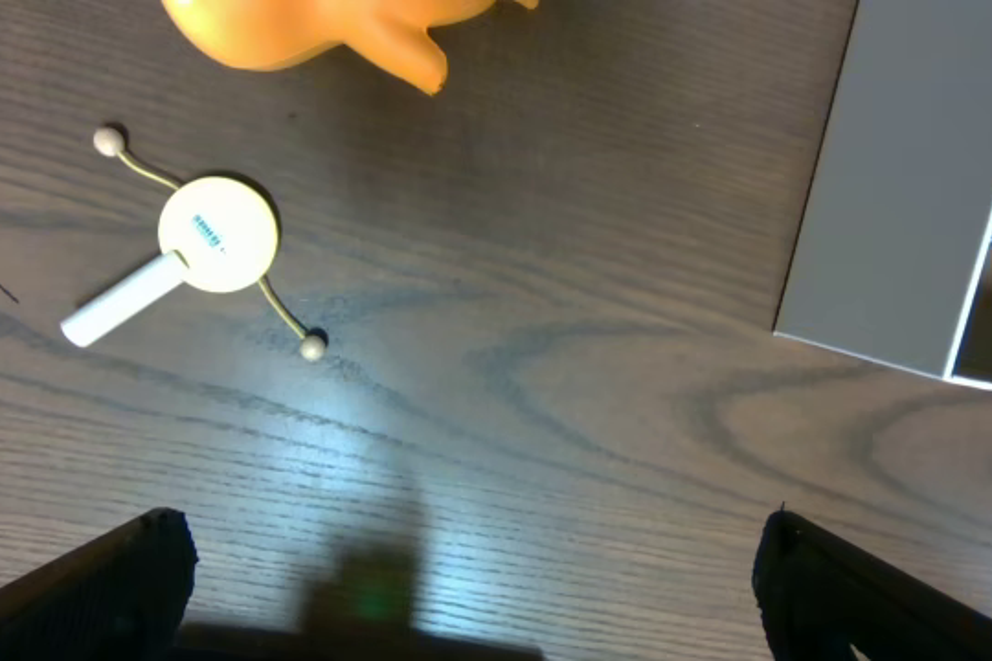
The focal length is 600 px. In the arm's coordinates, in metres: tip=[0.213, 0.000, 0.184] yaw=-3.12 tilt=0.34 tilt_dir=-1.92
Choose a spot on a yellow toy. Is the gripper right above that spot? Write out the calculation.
Yellow toy: pixel (263, 35)
Spot straight below the gripper: (410, 344)
Gap right in the picture ≈ -0.053 m
Gap up in the picture ≈ 0.120 m
Picture right, in the arm's axes = (cos(yaw), sin(yaw)) = (cos(-3.12), sin(-3.12)) = (-1.000, -0.022)
Picture up, in the arm's axes = (-sin(yaw), cos(yaw)) = (0.022, -1.000)
Move = gap right · picture right + gap up · picture up = -0.053 · (-1.000, -0.022) + 0.120 · (0.022, -1.000) = (0.056, -0.119) m
Target = tip + move = (0.213, 0.000) + (0.056, -0.119) = (0.269, -0.119) m
Length of the move = √(0.056² + (-0.119)²) = 0.132 m
Lined up (within 0.02 m)? 0.132 ≥ 0.02, so no
